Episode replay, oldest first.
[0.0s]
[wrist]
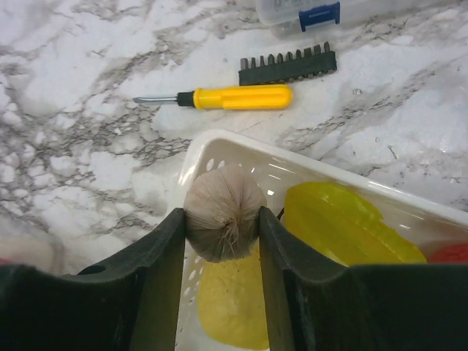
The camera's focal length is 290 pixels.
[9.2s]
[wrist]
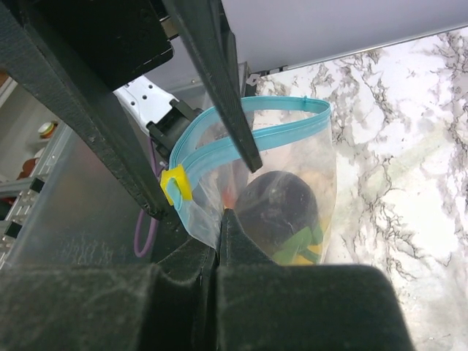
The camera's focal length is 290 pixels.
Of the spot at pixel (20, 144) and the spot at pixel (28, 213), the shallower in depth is the spot at pixel (28, 213).
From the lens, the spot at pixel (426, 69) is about 46.7 cm away.
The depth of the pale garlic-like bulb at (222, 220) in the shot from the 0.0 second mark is 12.9 cm.
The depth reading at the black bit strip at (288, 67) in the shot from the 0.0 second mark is 22.8 cm.
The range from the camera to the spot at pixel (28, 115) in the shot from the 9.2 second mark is 223.4 cm.
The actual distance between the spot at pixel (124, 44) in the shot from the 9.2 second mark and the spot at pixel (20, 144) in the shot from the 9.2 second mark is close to 254.7 cm.
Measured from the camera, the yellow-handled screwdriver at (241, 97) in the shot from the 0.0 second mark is 23.1 cm away.
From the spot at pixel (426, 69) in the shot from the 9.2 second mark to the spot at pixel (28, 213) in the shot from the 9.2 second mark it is 86.7 cm.
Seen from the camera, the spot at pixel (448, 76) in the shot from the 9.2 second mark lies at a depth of 44.4 cm.
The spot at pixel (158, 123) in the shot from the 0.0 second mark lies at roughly 27.6 cm from the camera.
